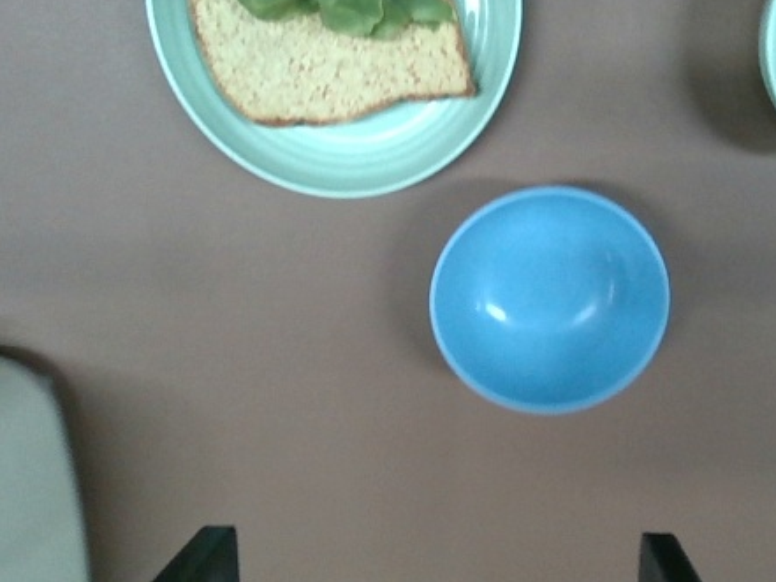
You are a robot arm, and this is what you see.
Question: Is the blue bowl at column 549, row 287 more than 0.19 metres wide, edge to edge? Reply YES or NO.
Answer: NO.

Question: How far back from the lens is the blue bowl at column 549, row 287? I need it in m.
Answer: 0.429

